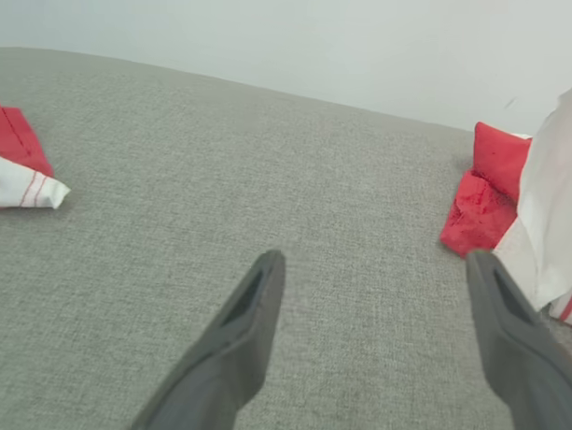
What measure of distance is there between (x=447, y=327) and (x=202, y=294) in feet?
0.399

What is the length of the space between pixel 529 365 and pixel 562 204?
0.166 meters

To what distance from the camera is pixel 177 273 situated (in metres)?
0.232

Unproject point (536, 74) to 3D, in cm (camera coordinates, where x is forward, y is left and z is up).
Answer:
(58.2, -34.1, 19.6)

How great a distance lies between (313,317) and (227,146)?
16.3cm

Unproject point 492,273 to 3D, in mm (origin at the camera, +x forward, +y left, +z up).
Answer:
(93, -45, -13)

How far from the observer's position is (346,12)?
580 mm

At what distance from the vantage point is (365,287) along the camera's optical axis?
0.766 feet

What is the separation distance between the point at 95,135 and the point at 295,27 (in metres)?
0.352

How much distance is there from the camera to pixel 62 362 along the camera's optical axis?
193mm

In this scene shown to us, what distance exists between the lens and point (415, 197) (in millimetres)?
307

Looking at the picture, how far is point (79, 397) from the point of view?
0.598 ft

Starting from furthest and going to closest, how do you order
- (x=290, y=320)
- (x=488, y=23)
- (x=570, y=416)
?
(x=488, y=23)
(x=290, y=320)
(x=570, y=416)

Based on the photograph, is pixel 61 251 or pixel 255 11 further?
pixel 255 11

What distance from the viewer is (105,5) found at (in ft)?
1.992

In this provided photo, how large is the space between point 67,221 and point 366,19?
46.5cm

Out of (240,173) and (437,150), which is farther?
(437,150)

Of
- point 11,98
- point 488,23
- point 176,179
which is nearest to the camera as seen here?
point 176,179

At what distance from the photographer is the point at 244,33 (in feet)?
1.994

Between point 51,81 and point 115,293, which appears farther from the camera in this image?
point 51,81

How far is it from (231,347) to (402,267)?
0.182 m

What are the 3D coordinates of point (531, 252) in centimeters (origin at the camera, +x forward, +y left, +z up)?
(21.4, -12.6, -1.9)

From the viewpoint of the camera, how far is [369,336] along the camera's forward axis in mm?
209
